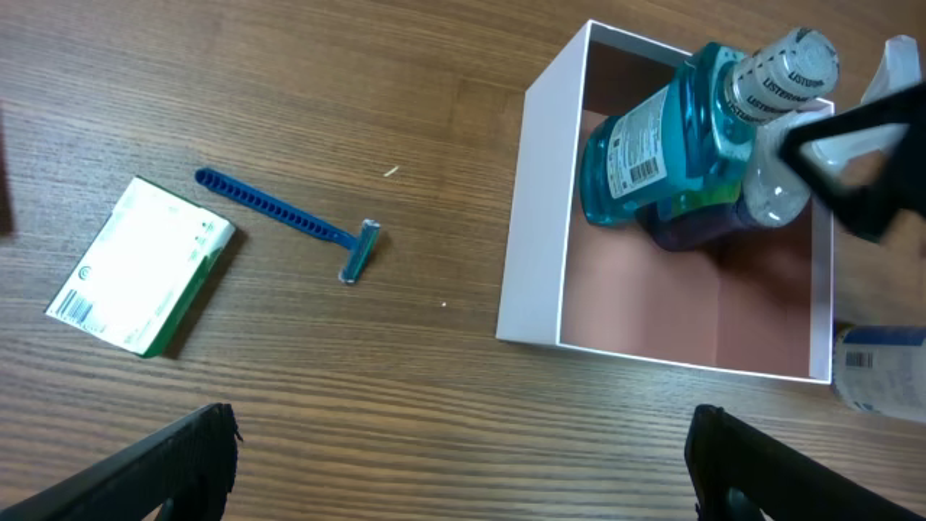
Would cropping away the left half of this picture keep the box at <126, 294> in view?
no
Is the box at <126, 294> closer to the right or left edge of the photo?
left
